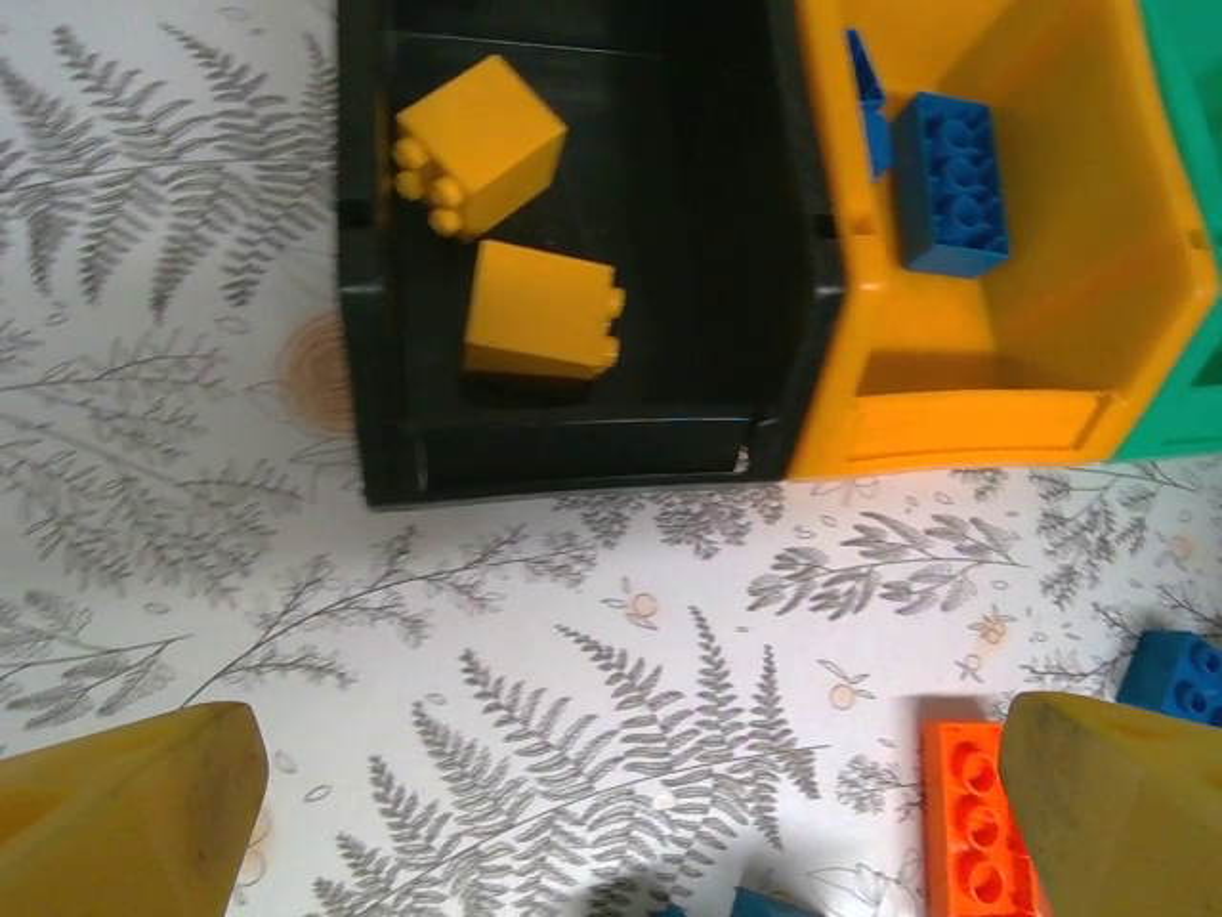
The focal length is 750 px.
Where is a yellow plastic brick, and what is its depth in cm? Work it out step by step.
Location: (482, 142)
Edge pixels: (408, 198), (542, 100)
Size in pixels = sqrt((542 - 408)**2 + (198 - 100)**2) = 166 px
Real size ~ 5.1 cm
Distance from the camera = focal length * real size / size in pixels = 750 * 5.1 / 166 = 23.0 cm
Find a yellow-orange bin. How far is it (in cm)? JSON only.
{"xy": [1037, 362], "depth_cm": 26.5}
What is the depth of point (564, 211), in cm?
25.4
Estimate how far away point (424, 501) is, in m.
0.20
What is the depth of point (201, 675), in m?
0.20
